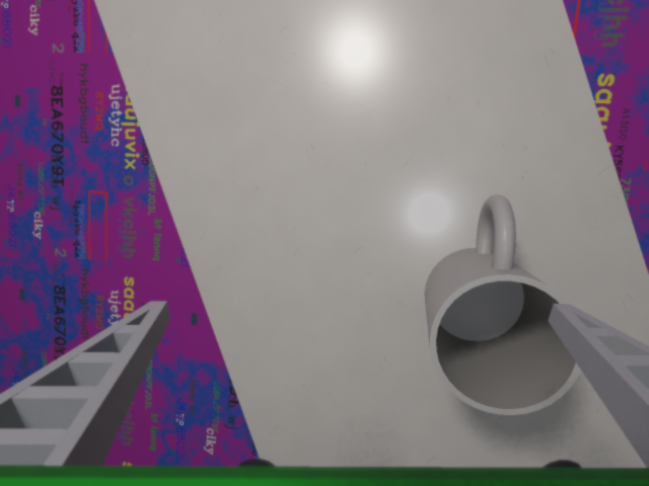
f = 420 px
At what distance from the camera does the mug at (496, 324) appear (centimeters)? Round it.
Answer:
29 cm
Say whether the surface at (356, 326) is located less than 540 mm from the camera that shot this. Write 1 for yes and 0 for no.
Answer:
1
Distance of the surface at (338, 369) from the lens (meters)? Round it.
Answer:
0.32 m
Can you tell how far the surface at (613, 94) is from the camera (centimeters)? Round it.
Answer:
26 cm
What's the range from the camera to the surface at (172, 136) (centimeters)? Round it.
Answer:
33 cm
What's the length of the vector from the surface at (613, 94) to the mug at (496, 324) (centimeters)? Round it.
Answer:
16 cm
